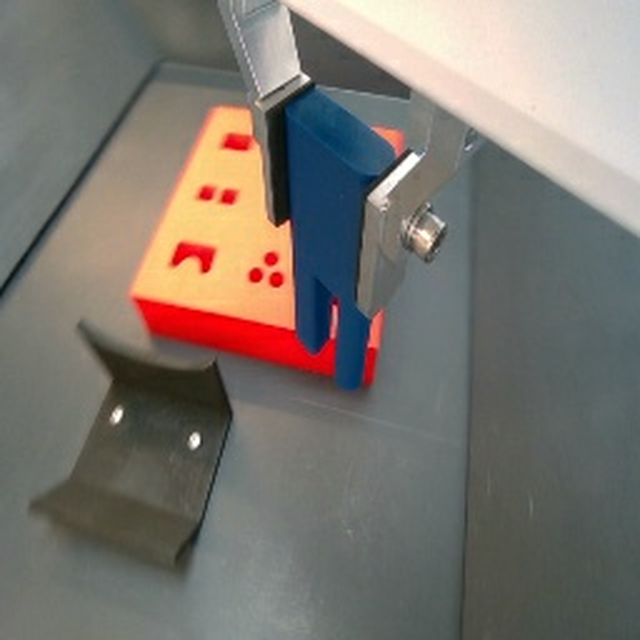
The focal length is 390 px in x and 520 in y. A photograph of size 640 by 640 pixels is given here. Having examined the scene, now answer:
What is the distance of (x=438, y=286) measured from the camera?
1.363ft

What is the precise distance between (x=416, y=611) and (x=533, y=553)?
0.09 m

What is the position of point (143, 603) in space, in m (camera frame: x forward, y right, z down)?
(0.291, -0.127, 0.160)

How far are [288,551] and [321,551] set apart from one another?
2.5cm

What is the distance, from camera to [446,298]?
0.41m

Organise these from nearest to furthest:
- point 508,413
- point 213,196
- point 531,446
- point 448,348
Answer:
point 531,446, point 508,413, point 448,348, point 213,196

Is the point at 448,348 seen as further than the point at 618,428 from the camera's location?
Yes

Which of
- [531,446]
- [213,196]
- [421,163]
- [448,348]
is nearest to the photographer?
[421,163]

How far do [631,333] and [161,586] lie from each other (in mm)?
367

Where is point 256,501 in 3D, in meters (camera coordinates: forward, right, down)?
(0.322, -0.046, 0.113)

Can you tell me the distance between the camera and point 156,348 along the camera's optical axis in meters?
0.39

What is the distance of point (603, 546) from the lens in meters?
0.23

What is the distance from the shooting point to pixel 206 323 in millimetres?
361

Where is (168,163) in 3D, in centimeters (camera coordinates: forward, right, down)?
(51.4, -19.0, -15.5)

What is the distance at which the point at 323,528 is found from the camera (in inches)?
12.28

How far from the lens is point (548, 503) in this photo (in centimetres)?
26.2

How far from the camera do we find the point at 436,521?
312mm

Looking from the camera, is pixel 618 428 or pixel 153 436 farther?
pixel 153 436

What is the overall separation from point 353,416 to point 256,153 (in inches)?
9.69

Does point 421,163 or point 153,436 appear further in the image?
point 153,436

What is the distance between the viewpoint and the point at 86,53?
0.54 m

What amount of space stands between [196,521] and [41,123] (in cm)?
42.9

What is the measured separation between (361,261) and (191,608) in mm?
262
